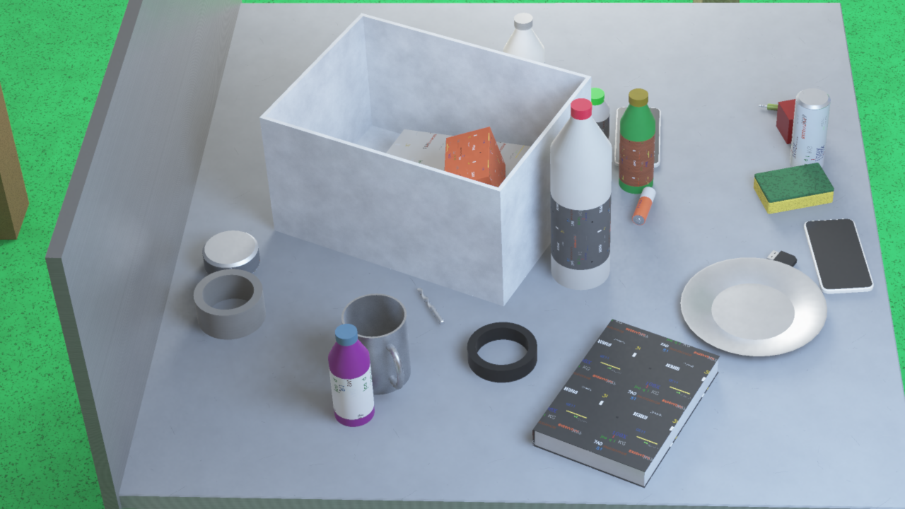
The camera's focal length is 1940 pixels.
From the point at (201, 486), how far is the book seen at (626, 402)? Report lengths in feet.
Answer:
1.9 ft
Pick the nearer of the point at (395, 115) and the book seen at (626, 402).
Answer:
The book seen at (626, 402)
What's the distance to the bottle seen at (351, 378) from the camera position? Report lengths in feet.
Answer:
8.6 ft
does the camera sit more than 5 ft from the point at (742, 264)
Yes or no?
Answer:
Yes
